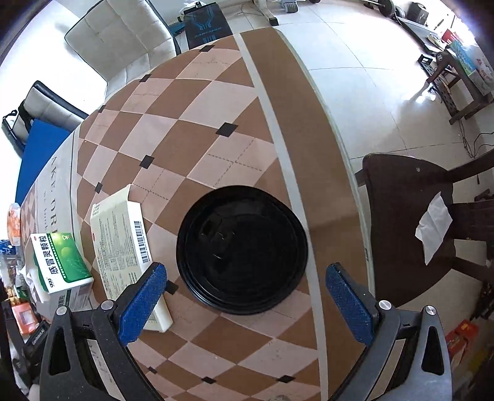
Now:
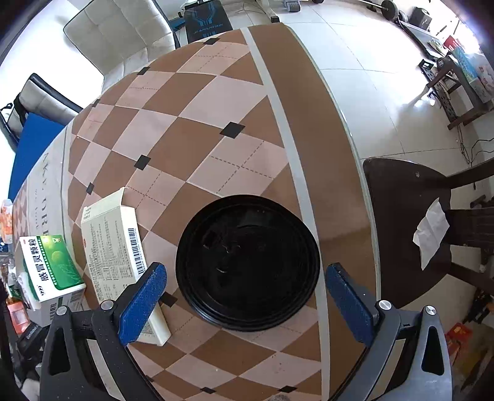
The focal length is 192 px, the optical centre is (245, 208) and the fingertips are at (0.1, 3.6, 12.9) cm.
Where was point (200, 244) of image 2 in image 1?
[199, 233]
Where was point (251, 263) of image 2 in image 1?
[244, 249]
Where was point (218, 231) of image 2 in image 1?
[215, 220]
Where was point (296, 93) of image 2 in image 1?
[285, 93]
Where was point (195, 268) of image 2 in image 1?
[194, 255]
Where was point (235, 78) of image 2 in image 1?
[229, 82]
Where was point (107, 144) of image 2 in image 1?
[114, 147]
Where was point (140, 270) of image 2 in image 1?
[144, 259]
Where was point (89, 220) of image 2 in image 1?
[98, 216]
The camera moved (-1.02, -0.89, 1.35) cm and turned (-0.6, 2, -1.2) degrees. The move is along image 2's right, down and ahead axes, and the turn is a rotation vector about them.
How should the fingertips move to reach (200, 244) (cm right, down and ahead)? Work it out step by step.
In image 1: (199, 233)
Lens distortion: small
Corrected for the turn = (199, 233) rotated by (0.6, -2, 1.2) degrees = (191, 230)
Disparity in y = 230 - 244 = -14 px
Pixels from centre = 230 - 208 = 22 px
Depth = (focal length × move down - pixels from centre × move ahead) / disparity = (192 × (-0.89) - 22 × 1.35) / (-14) = (-170.88 - 29.7) / (-14) = -200.58 / (-14) = 14.3 cm
Right of the camera ≈ -3.5 cm
Down from the camera ≈ 2.8 cm
From the fingertips = (right, down, depth) - fingertips = (-3.5, 2.8, 14.3) - (0.1, 3.6, 12.9) = (-3.6, -0.8, 1.4) cm
Would the fingertips close on that exact spot? no
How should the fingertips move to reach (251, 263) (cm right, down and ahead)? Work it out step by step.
In image 1: (244, 249)
Lens distortion: small
Corrected for the turn = (244, 249) rotated by (0.6, -2, 1.2) degrees = (236, 247)
Disparity in y = 247 - 263 = -16 px
Pixels from centre = 247 - 208 = 39 px
Depth = (focal length × move down - pixels from centre × move ahead) / disparity = (192 × (-0.89) - 39 × 1.35) / (-16) = (-170.88 - 52.65) / (-16) = -223.53 / (-16) = 14.0 cm
Right of the camera = (x - centre x) × depth / focal length = (251 - 245) × 14.0 / 192 = 0.4 cm
Down from the camera = (y - centre y) × depth / focal length = (263 - 208) × 14.0 / 192 = 4.0 cm
From the fingertips = (right, down, depth) - fingertips = (0.4, 4.0, 14.0) - (0.1, 3.6, 12.9) = (0.3, 0.4, 1.1) cm
Would the fingertips close on that exact spot? maybe
